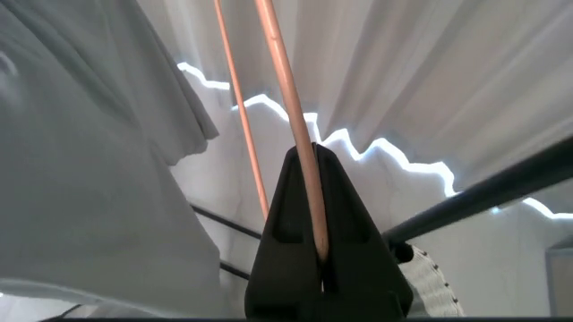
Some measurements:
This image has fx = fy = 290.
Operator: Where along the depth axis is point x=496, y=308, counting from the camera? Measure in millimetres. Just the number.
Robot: 1062
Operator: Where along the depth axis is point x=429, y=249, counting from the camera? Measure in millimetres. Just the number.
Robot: 1128
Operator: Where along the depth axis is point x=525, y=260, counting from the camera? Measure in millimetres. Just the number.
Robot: 1157
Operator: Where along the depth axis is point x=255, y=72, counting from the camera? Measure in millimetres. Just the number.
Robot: 1189
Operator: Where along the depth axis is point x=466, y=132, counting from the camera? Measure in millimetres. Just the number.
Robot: 993
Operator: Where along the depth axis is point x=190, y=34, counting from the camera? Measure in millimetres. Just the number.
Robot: 1134
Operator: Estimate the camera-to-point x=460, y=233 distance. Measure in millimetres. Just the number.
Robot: 1160
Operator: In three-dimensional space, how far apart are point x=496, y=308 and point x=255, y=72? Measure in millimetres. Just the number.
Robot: 1286
